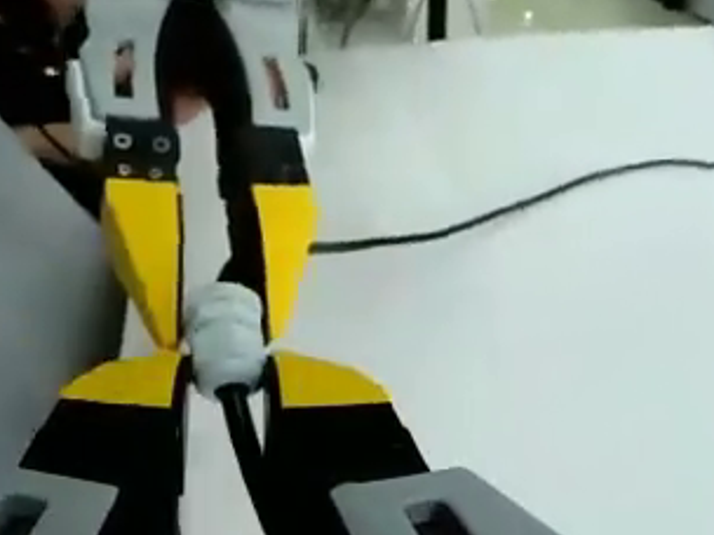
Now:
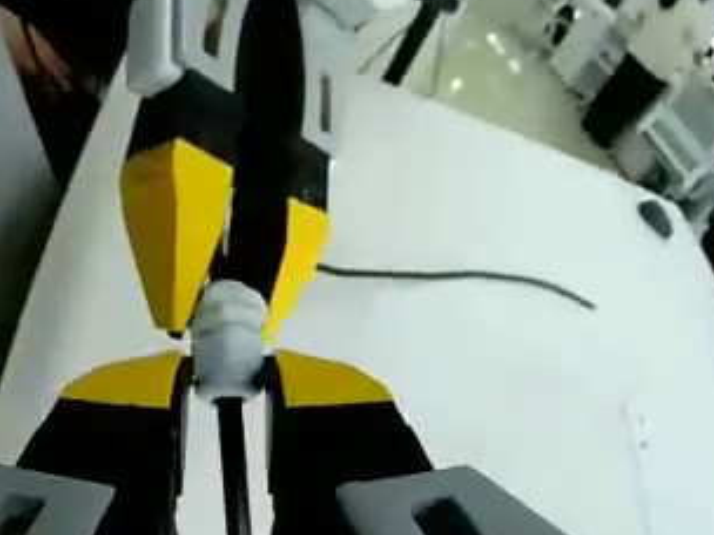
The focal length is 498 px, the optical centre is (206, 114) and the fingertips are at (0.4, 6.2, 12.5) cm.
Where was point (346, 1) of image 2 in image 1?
out of view
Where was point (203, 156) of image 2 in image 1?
[135, 183]
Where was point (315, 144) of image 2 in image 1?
[273, 125]
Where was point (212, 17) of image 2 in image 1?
[120, 64]
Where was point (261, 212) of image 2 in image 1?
[244, 209]
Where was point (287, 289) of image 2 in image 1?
[280, 275]
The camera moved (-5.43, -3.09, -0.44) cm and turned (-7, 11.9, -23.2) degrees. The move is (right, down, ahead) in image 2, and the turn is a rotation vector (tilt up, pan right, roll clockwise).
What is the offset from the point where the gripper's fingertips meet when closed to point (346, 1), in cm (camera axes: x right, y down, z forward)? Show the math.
In image 1: out of view, so can't triangulate
Depth by eye ≈ 17.7 cm
Right of the camera ≈ 5.2 cm
Down from the camera ≈ -4.2 cm
Offset = (right, down, depth) − fingertips = (5.2, -4.2, 17.7) − (0.4, 6.2, 12.5) = (4.8, -10.4, 5.2) cm
If I closed now, would that point be between the fingertips? no
